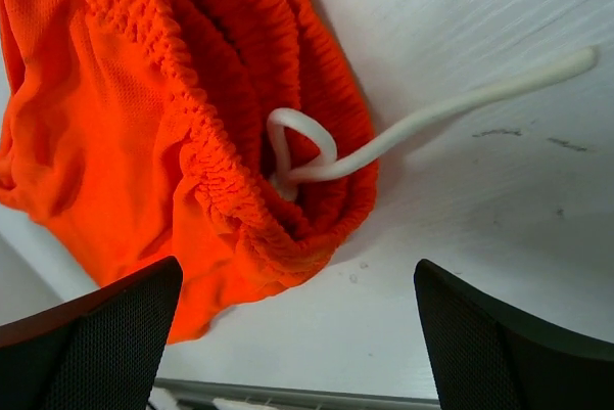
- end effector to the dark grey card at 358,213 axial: Not visible
- white drawstring pixel: 426,120
